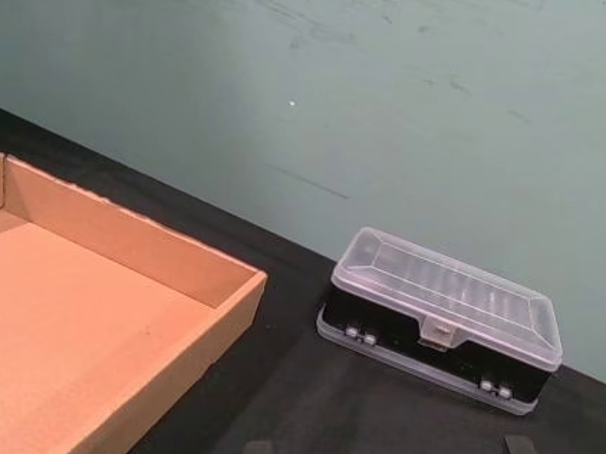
Input: When you look at this photo, can you tell me which of the two, the spot at pixel (458, 213) or the spot at pixel (264, 415), is positioned farther away from the camera that took it?
Options: the spot at pixel (264, 415) | the spot at pixel (458, 213)
Output: the spot at pixel (458, 213)
Input: Checking: how far is the spot at pixel (56, 319) from my camera right now?
Options: 0.546 m | 0.319 m | 0.186 m | 0.109 m
Output: 0.319 m
Input: In this picture, how far from the camera is the spot at pixel (438, 174)?
Options: 5.633 m | 1.384 m | 0.686 m | 2.792 m
Output: 0.686 m
Input: What's the camera depth reading for the spot at pixel (567, 42)?
Options: 0.587 m | 1.161 m
Output: 0.587 m
Input: What's the distance from my viewpoint to the spot at pixel (514, 250)?
Options: 0.676 m | 0.402 m
Output: 0.676 m
Input: Find the depth of the spot at pixel (457, 188).
Options: 1.371 m | 0.682 m
Output: 0.682 m
Input: How much distance lies between the spot at pixel (514, 250) and the spot at pixel (438, 174), point to point?
Options: 0.029 m | 0.132 m | 0.048 m | 0.079 m
Output: 0.132 m
